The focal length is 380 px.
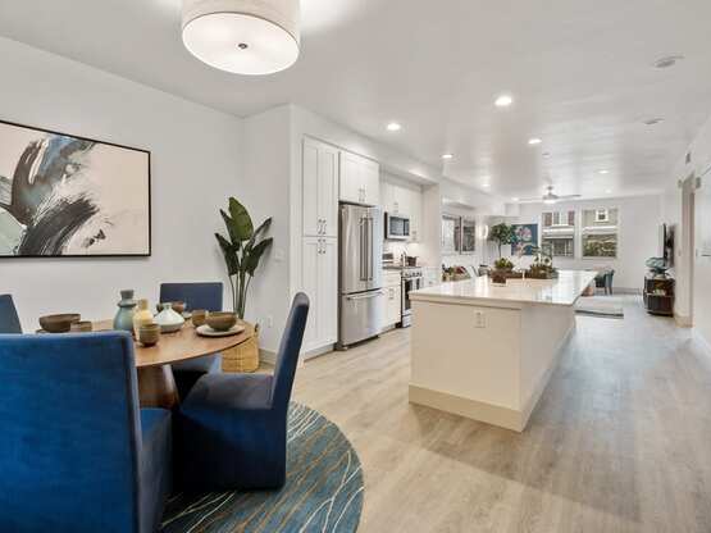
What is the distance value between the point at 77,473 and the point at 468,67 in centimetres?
348

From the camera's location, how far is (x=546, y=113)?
4.16 metres

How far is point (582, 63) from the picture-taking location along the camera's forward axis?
10.1ft

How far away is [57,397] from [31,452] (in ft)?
0.84

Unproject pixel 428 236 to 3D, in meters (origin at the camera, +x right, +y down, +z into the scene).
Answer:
(1.31, -0.55, 7.11)

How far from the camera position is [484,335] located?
272 cm

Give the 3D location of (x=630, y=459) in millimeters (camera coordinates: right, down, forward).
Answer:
(1584, 1114, 2315)

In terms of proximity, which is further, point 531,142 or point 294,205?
point 531,142

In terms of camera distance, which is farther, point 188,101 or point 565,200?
point 565,200

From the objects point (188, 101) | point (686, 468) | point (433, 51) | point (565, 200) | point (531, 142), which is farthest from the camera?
point (565, 200)

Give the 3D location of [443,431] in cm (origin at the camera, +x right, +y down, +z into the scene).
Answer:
(59, 111, 263)

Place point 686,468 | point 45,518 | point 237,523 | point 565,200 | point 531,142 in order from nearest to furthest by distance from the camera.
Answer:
point 45,518 < point 237,523 < point 686,468 < point 531,142 < point 565,200

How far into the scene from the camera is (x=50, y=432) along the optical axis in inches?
47.9

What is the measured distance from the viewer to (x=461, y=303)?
2.80 m

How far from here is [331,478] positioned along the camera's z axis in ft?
6.70

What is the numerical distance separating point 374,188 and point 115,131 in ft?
10.0

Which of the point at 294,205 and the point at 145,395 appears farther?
the point at 294,205

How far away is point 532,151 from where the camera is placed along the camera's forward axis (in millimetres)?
5791

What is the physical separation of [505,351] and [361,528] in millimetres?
1485

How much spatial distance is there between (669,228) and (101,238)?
30.0ft

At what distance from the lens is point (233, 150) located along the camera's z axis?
4.18 metres

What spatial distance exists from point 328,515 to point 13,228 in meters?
2.81

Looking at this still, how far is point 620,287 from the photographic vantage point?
11099mm
